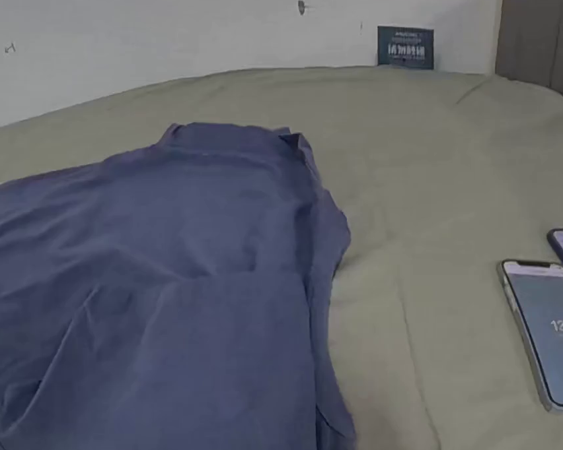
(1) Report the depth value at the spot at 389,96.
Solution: Its depth is about 27.1 inches.
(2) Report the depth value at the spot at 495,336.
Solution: Its depth is about 9.0 inches.
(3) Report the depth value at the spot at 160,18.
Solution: Its depth is about 40.3 inches.
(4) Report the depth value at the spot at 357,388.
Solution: Its depth is about 8.2 inches.
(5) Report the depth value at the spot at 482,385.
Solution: Its depth is about 7.8 inches.
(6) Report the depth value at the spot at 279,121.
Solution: Its depth is about 23.2 inches.
